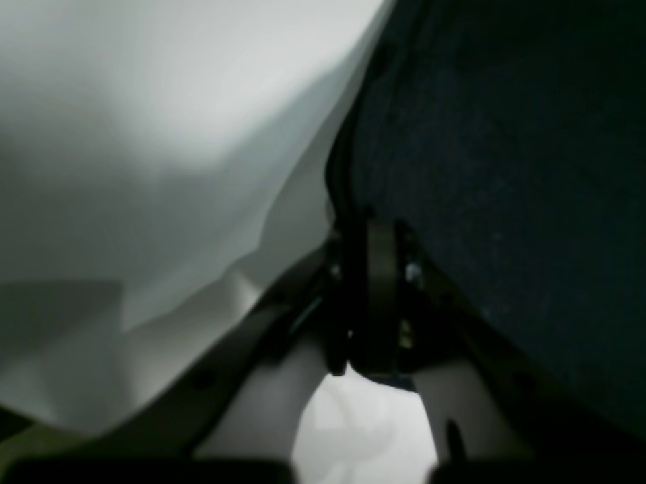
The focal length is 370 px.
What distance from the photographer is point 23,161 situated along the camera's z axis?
139 millimetres

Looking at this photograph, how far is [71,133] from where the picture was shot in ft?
0.459

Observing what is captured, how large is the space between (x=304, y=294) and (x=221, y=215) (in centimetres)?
6.9

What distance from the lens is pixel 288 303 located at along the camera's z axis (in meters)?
0.082

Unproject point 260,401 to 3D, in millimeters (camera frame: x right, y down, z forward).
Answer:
(-11, 29, 67)

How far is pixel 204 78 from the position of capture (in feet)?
0.464

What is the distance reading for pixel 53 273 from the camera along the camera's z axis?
0.452 feet

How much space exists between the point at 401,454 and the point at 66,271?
5.54 inches

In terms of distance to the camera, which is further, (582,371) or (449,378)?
(582,371)

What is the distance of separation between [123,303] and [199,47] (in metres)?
0.097

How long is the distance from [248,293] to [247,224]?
0.026 metres

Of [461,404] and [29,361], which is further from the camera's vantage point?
[29,361]

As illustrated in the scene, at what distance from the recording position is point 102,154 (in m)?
0.140

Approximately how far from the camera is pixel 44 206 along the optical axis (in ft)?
0.455

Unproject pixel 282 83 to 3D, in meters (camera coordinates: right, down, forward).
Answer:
(-0.015, -0.060, 0.142)

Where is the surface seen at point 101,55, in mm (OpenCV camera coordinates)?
(-78, -67, 140)

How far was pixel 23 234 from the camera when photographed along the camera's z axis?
0.138 meters

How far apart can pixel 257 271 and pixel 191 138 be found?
0.055 metres

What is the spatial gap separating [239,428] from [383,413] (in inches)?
3.75

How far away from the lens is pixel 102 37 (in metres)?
0.140
